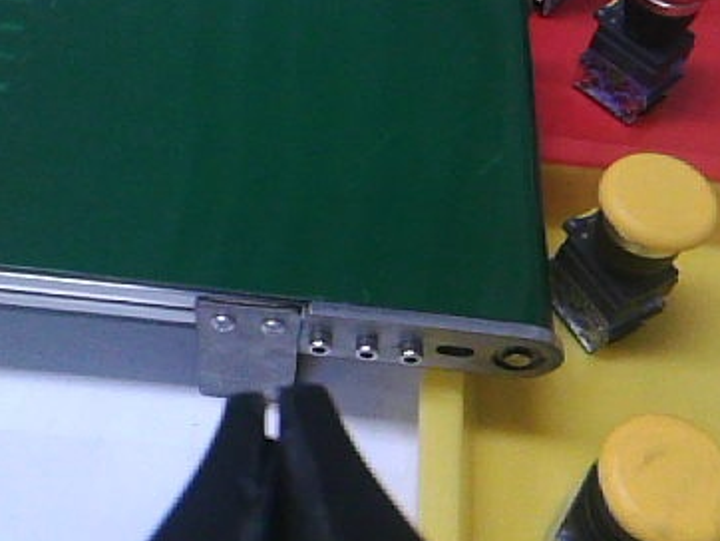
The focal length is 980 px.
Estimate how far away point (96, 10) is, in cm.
36.2
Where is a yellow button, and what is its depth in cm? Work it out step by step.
Location: (667, 480)
Edges: (641, 539), (697, 427)
Apparent size = sqrt((697 - 641)^2 + (539 - 427)^2) = 125 px
Real size ≈ 3.6 cm
Depth = focal length * real size / apparent size = 980 * 3.6 / 125 = 28.2 cm
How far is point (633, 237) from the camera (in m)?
0.32
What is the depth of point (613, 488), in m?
0.27
